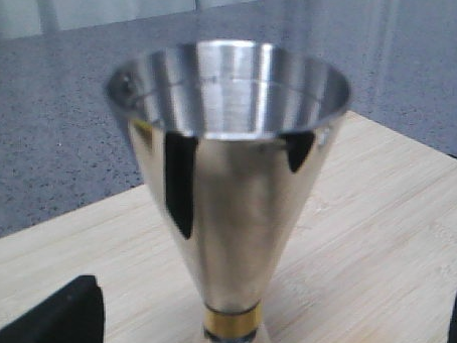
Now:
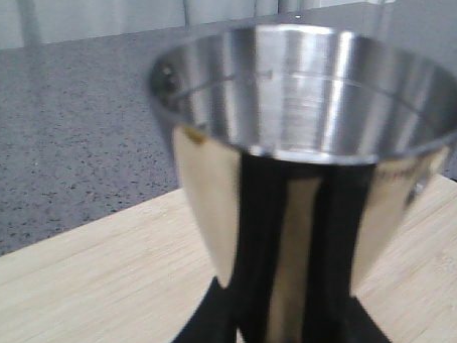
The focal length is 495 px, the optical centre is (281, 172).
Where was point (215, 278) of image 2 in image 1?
moved
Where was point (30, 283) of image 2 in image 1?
[60, 249]
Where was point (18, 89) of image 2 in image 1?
[40, 74]
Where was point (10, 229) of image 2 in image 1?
[39, 203]
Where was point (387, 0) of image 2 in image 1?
out of view
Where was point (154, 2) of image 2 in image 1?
out of view
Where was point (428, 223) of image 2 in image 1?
[423, 195]
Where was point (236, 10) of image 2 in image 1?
out of view
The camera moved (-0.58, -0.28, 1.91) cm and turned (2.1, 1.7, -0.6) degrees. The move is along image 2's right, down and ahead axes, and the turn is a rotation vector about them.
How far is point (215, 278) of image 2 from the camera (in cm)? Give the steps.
Match in image 1: it moved, so can't triangulate
Depth by eye: about 10.2 cm
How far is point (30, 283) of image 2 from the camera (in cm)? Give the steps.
Match in image 1: (60, 249)
Lens distortion: small
Without the rotation = (60, 249) rotated by (-2.1, -1.7, 0.6) degrees = (40, 266)
Shift in y = 266 - 283 = -17 px
Pixels from centre = 266 - 172 = 94 px
Depth = (focal length * move down - pixels from centre * move ahead) / shift = (495 * (-0.28) - 94 * 1.91) / (-17) = (-138.6 - 179.54) / (-17) = -318.14 / (-17) = 18.7 cm
